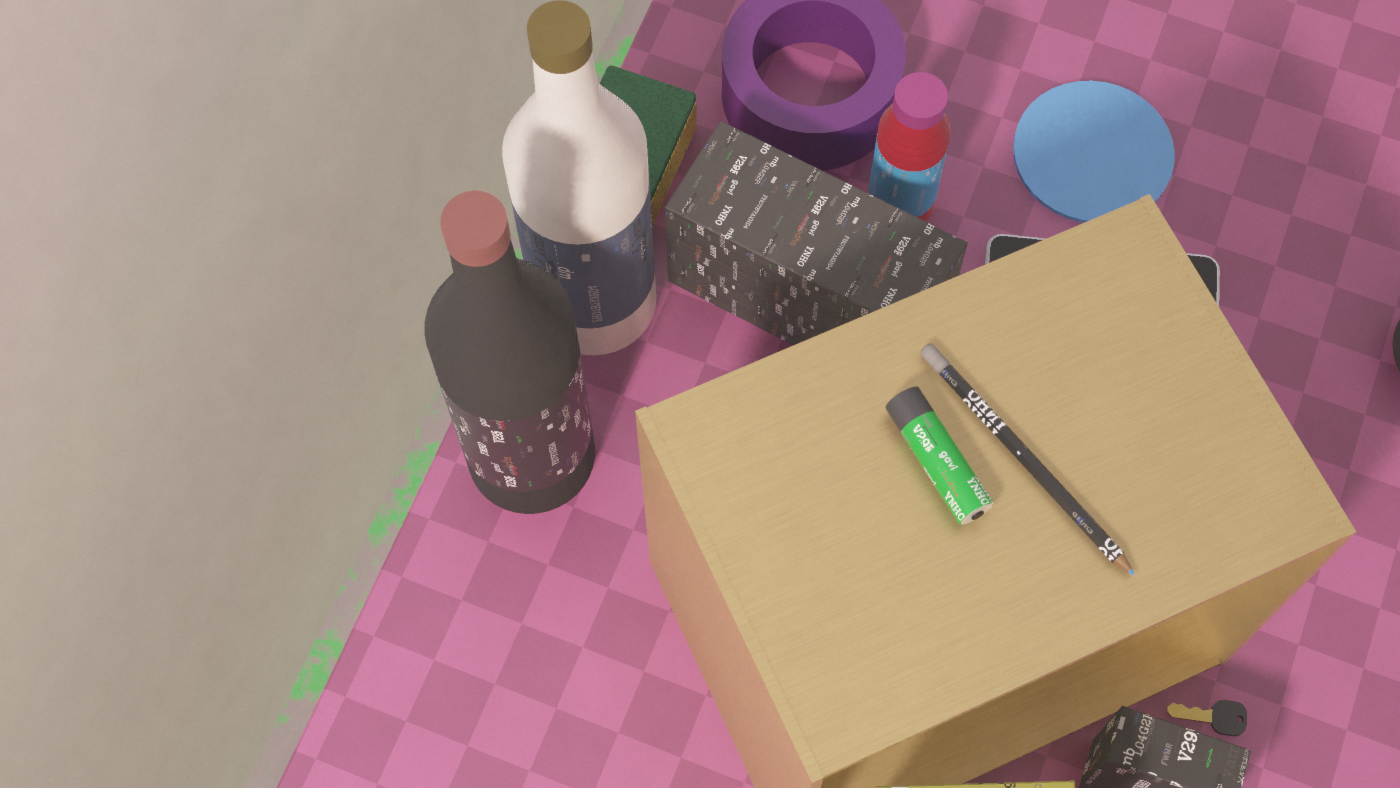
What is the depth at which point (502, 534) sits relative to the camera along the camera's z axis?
3.707 feet

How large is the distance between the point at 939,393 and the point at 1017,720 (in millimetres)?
262

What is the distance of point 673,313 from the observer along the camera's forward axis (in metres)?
1.183

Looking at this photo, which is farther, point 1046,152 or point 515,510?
point 1046,152

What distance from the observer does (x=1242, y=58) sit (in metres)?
1.248

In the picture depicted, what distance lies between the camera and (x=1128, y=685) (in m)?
1.088

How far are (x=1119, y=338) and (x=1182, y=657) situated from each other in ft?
0.858

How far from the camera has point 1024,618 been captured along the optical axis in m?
0.864

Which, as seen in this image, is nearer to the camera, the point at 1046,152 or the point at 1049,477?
the point at 1049,477

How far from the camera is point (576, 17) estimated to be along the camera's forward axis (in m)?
0.910

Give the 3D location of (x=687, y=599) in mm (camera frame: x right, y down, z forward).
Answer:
(-7, 108, 1013)

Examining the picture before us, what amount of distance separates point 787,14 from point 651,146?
12.8 cm

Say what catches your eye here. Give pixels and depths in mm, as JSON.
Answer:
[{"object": "bottle", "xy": [509, 364], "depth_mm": 949}]

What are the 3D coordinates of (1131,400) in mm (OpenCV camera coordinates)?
(201, 3, 903)

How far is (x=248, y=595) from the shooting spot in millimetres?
1560

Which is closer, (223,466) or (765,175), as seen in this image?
(765,175)

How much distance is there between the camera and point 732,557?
2.872 ft

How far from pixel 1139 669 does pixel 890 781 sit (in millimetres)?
156
